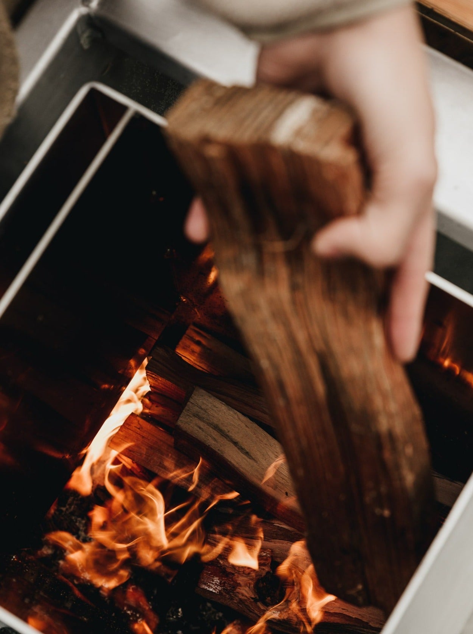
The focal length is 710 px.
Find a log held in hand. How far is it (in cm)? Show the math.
Location: (311, 327)
Opposite edges: (238, 88), (395, 602)
Span in pixels = √((395 - 238)² + (602 - 88)²) = 537 px
True span ≈ 26.0 cm
Distance = focal length · true span / span in pixels = 710 · 26.0 / 537 = 34.4 cm
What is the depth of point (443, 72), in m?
0.433
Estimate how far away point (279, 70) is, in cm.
38.4
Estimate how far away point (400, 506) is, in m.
0.361
